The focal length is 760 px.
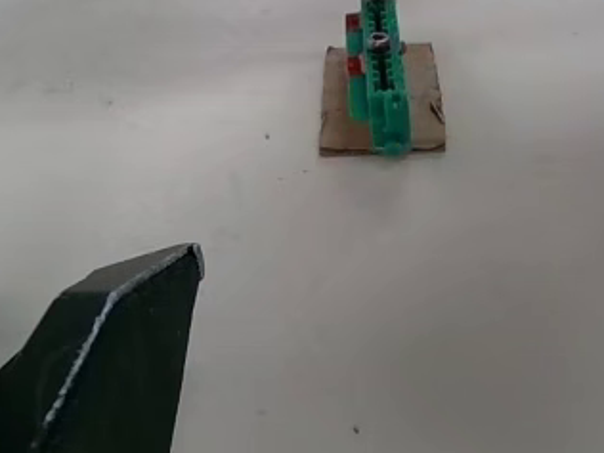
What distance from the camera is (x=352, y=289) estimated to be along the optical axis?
138 millimetres

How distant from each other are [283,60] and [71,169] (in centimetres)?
5.8

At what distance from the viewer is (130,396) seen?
0.262 ft

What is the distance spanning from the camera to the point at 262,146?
169 millimetres

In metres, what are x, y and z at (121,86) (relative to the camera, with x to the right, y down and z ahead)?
(-0.043, -0.034, 0.190)

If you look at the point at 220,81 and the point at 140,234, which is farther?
the point at 220,81

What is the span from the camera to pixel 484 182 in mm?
153

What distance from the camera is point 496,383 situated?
120 mm

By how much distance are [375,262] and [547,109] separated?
0.06m

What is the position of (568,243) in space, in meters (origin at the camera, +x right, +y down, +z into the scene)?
(0.051, 0.003, 0.139)

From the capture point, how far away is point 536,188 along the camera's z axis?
0.493ft

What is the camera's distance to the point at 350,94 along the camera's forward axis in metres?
0.17

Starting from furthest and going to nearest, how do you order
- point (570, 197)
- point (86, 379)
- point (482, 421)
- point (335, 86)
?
point (335, 86), point (570, 197), point (482, 421), point (86, 379)

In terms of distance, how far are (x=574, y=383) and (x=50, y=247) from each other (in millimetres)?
101

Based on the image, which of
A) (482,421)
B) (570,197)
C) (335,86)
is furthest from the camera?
(335,86)

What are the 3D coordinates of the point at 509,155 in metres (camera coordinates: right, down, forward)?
(0.045, -0.015, 0.158)

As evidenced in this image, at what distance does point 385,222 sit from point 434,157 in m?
0.02

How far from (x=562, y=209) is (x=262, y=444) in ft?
0.24

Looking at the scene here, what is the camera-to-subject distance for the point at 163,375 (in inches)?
3.62

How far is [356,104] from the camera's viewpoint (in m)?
0.17

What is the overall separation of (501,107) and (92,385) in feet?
0.41

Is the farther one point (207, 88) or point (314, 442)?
point (207, 88)

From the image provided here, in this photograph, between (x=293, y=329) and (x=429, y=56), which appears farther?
(x=429, y=56)
